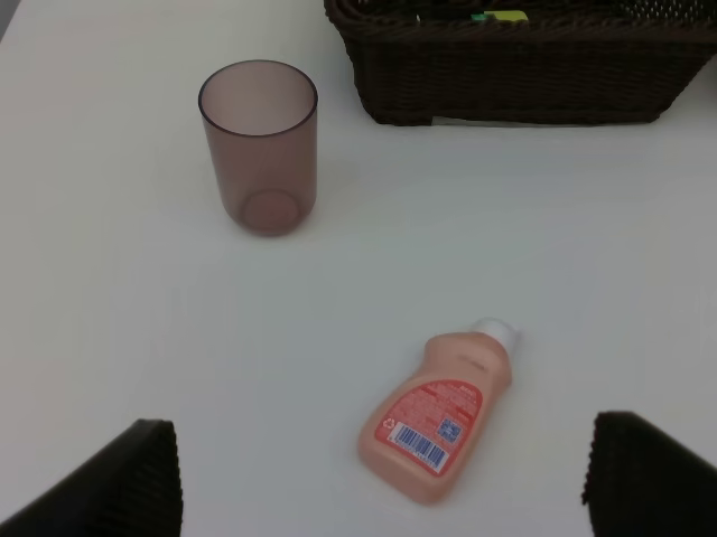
Prompt: If the wrist camera were aimed at the mauve cup, which way should it pan to aim at the pink bottle at column 419, row 439, right or left?
Response: right

Prompt: To crop this photo so the mauve cup stays in but the pink bottle at column 419, row 439 is cut off, which side should I trim from, left or right?
Response: right

Prompt: If this photo were rotated 360 degrees, which side would the dark basket at column 590, row 62 be on, right or left?
Response: right

